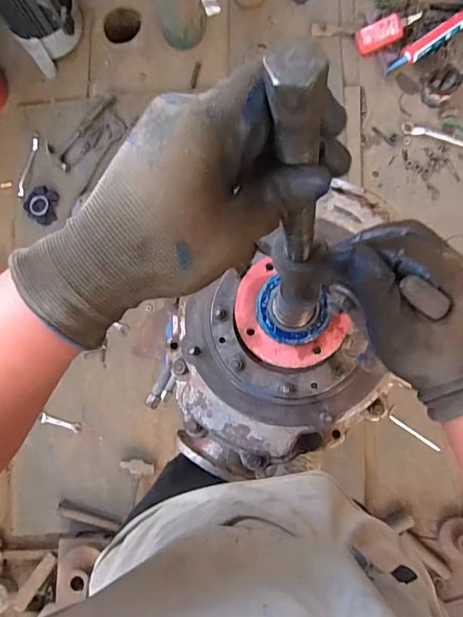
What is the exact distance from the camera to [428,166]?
4.945 feet

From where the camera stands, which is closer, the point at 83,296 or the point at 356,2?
the point at 83,296

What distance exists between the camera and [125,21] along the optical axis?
165.6 centimetres

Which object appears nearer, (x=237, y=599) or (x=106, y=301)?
(x=106, y=301)

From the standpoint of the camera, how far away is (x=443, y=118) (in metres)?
1.525

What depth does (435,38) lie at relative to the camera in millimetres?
1517

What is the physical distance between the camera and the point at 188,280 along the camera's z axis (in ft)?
0.755

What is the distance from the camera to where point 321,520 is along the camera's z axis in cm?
44.5

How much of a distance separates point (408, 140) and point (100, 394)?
1309mm

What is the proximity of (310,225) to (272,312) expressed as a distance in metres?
0.270

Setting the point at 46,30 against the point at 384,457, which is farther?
the point at 46,30

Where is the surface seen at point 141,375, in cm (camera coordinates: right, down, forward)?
(-29.3, 22.0, 143.4)

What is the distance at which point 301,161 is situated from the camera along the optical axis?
0.795ft

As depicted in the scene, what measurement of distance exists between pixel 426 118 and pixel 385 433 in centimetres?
103.4

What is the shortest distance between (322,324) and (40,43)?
1595mm

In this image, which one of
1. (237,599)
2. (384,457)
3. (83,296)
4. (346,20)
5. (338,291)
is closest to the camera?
(83,296)

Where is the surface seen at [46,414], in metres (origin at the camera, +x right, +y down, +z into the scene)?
(-0.596, 0.344, 1.406)

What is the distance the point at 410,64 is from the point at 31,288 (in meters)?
1.698

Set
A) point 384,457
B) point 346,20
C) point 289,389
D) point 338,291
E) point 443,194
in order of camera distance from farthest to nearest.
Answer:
point 346,20 → point 443,194 → point 384,457 → point 289,389 → point 338,291

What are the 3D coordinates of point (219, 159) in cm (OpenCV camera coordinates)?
(-0.6, -6.7, 20.9)

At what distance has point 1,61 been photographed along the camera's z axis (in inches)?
66.21

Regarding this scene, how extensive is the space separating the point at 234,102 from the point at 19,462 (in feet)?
4.964

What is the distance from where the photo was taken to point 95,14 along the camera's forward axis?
177.0 centimetres
